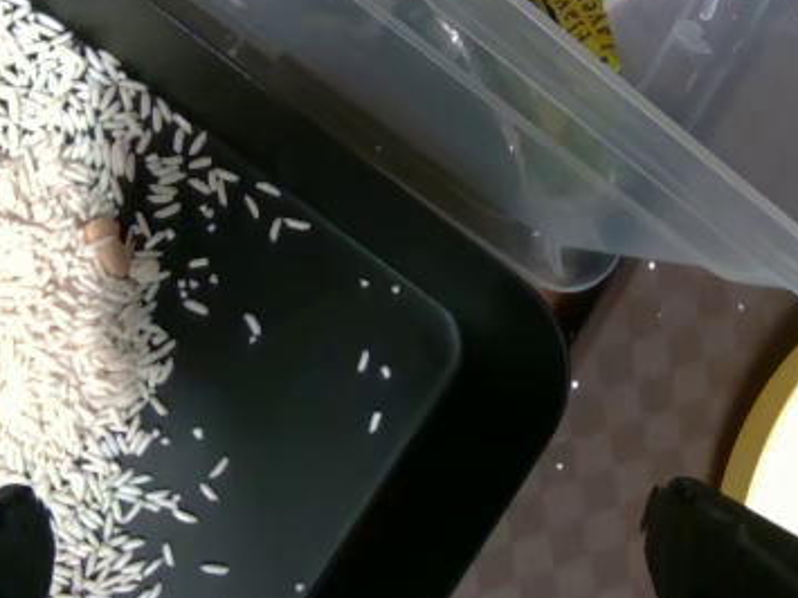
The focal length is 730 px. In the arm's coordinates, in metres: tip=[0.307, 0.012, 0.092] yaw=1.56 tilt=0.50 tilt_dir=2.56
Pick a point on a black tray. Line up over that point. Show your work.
Black tray: at (360, 376)
Spot straight below the gripper: (229, 377)
Error right in the image ≈ 0.036 m
Error up in the image ≈ -0.002 m
Image right, in the arm's axes = (cos(yaw), sin(yaw)) = (cos(1.56), sin(1.56)) = (0.011, 1.000)
Image up, in the arm's axes = (-sin(yaw), cos(yaw)) = (-1.000, 0.011)
Move = error right · image right + error up · image up = 0.036 · (0.011, 1.000) + (-0.002) · (-1.000, 0.011) = (0.002, 0.036) m
Target = tip + move = (0.307, 0.012) + (0.002, 0.036) = (0.309, 0.048) m
Distance to move = √(0.002² + 0.036²) = 0.036 m
Lined up before the move (within 0.02 m)? 0.036 ≥ 0.02, so no
